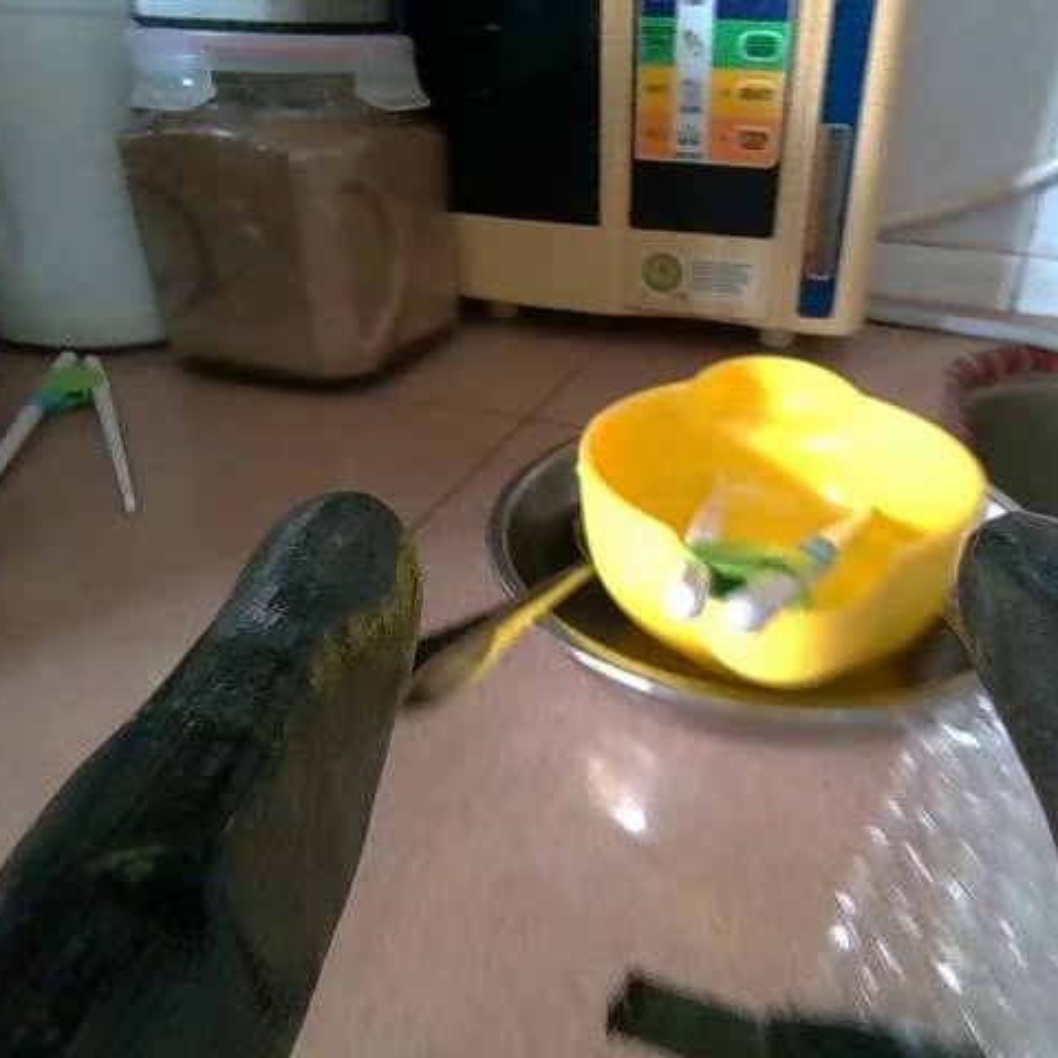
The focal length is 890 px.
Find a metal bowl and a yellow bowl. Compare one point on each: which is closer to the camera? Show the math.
Metal bowl: at (536, 545), depth ~ 26.8 cm
Yellow bowl: at (801, 452), depth ~ 29.5 cm
Compare the depths: 26.8 < 29.5
Closer to the camera: metal bowl
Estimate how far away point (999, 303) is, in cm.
56.5
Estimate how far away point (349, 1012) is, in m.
0.17
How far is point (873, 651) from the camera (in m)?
0.21
